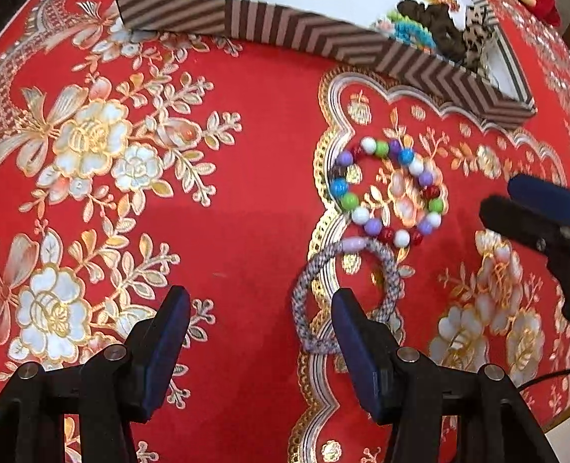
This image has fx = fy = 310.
From the lens, the surface at (70, 374) is about 6.7 centimeters away.
The distance between the lens and the striped tray at (289, 30) is 16.5 centimeters.
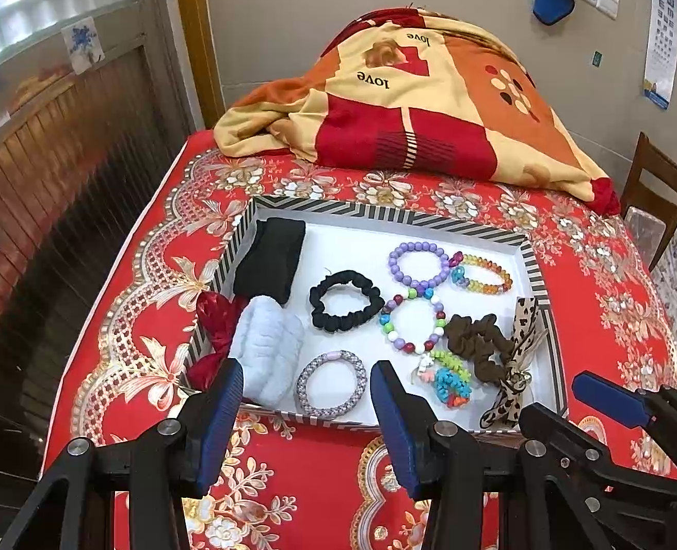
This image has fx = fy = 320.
From the lens, the black scrunchie at (345, 301) is about 30.5 centimeters away.
The distance between the lens and the pale blue scrunchie at (266, 348) is 22.3 centimeters.
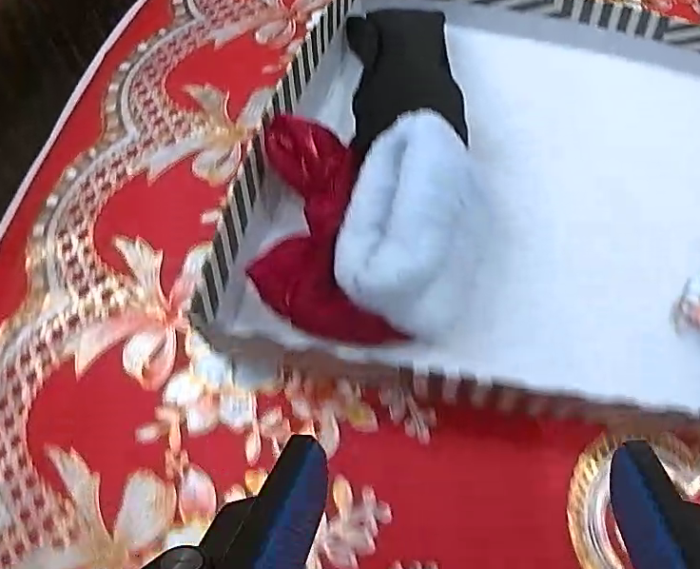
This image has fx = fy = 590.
From the lens, the bench at (28, 412) is about 23.6 centimeters away.
The distance between the lens and the surface at (418, 279) is 20.1 centimeters.
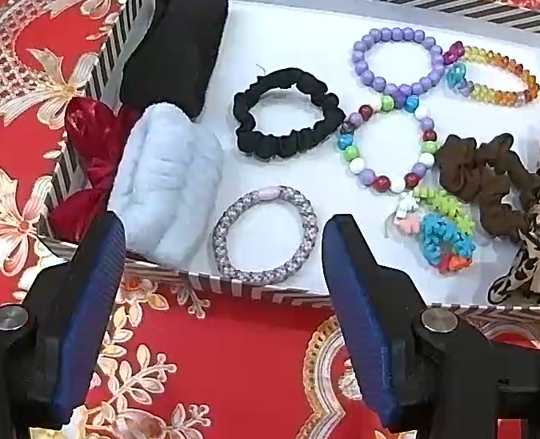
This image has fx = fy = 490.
From the lens, the red floral cloth at (227, 425) is about 24.0 centimeters away.
The distance between the lens and the surface at (132, 28) is 31.3 centimeters.
